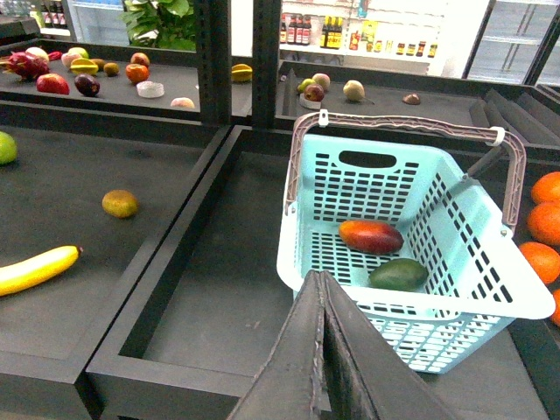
Give me the range from the camera to the basket at x=490, y=280.
A: 0.872 meters
B: 0.429 meters

B

Guess how far the mango at x=372, y=236 is from the lens.
A: 1.237 meters
B: 0.639 meters

B

What's the z-distance of the banana at x=36, y=268 from the camera?
A: 0.296 meters
B: 0.545 meters

B

From the mango at x=372, y=236, how far is the spot at x=550, y=300?
A: 0.627 meters
B: 0.312 meters

B

what depth is the avocado at x=398, y=273 at
A: 0.562 meters
B: 0.385 meters

A

How much distance lies between the spot at x=552, y=235 and the spot at x=2, y=163, point to point?
A: 1.254 meters
B: 0.614 meters

A

What's the distance from my viewpoint to the spot at x=544, y=110?
A: 1.405 meters
B: 2.743 meters
C: 5.356 meters
D: 10.457 meters

A

Next, the distance between the avocado at x=398, y=273 and the banana at x=36, y=268.
A: 0.575 meters
B: 0.868 meters
C: 1.975 meters
D: 1.309 meters

A

